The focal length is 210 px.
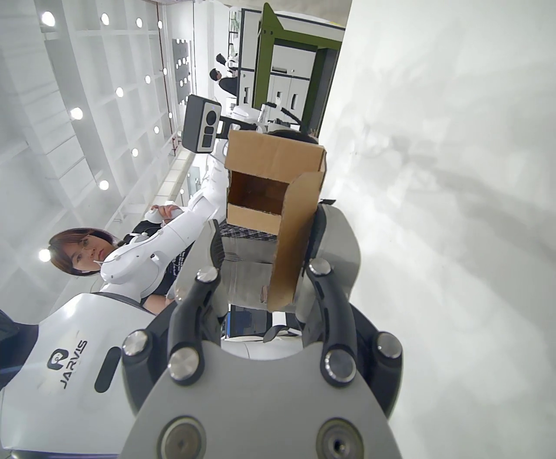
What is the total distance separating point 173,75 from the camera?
575.7 cm

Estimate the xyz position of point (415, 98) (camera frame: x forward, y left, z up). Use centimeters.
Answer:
(26.3, -19.0, 15.7)

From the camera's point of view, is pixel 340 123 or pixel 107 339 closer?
pixel 107 339

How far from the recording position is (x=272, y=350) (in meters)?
0.460

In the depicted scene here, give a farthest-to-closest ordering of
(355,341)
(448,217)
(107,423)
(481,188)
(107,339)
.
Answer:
1. (107,339)
2. (107,423)
3. (448,217)
4. (481,188)
5. (355,341)

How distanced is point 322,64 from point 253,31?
0.616 meters

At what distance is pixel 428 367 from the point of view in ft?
0.764

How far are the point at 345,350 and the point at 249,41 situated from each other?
5.744ft

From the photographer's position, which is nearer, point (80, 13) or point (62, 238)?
point (62, 238)

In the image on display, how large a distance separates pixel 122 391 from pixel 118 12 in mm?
6921

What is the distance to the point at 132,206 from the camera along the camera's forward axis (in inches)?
198.66

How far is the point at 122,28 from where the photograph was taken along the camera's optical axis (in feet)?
14.219

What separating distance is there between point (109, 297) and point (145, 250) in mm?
146

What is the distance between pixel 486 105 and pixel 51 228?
5444 millimetres

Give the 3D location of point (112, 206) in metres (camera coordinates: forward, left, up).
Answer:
(4.675, 3.718, 0.235)

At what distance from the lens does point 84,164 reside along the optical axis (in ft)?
13.371

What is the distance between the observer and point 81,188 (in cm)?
401.4

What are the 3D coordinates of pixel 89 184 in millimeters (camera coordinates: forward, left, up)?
(4173, 3848, 674)

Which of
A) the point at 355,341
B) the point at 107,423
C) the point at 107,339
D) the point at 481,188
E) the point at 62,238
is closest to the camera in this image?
the point at 355,341

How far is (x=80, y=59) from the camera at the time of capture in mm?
3575

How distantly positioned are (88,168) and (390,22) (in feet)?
18.469

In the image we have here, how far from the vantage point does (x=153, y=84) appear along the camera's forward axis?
18.224 ft
